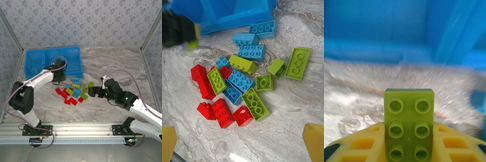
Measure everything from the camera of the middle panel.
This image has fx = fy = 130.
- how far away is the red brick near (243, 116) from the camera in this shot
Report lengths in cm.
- 27.6 centimetres
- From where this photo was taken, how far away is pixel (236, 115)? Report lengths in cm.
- 28.1 centimetres
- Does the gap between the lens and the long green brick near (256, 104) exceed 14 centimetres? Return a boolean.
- True
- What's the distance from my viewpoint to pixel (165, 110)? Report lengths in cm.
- 43.6 centimetres
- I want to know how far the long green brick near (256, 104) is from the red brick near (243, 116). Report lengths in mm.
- 36 millimetres
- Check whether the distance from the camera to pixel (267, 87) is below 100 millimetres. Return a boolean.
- False
